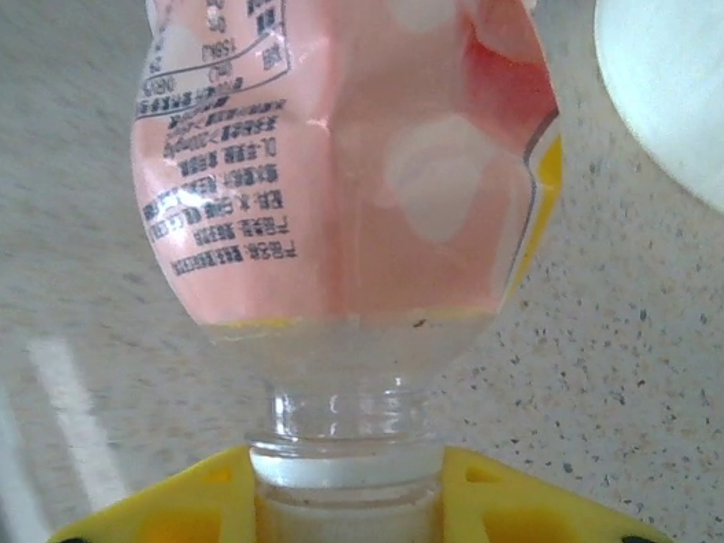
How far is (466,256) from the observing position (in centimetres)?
7.2

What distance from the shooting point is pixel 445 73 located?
69 mm

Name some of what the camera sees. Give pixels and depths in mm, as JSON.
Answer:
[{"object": "speckled table", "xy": [646, 399], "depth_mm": 224}, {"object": "pink bottle", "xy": [342, 139], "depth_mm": 62}, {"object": "pale cap", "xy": [345, 529], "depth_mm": 66}, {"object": "bin", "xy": [706, 76], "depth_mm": 212}]

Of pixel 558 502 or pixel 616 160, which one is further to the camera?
pixel 616 160

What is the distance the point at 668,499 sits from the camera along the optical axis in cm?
21.1

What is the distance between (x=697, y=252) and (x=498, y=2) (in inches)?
8.64

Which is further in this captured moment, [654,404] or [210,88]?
[654,404]

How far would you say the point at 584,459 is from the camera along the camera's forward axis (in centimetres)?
21.5

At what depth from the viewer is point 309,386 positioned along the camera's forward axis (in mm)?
74

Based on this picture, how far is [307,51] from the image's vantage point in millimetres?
63

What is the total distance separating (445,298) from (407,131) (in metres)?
0.022

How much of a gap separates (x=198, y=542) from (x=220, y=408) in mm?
157

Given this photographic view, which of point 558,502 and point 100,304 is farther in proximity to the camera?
point 100,304

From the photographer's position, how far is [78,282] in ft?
0.751

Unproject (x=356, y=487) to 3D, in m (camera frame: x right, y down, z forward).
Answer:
(-0.001, 0.028, 0.069)

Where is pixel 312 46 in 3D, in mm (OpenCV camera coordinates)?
(-6, -26, 62)

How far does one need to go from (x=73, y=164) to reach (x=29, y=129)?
1.21 inches

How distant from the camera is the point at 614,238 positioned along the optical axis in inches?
9.70
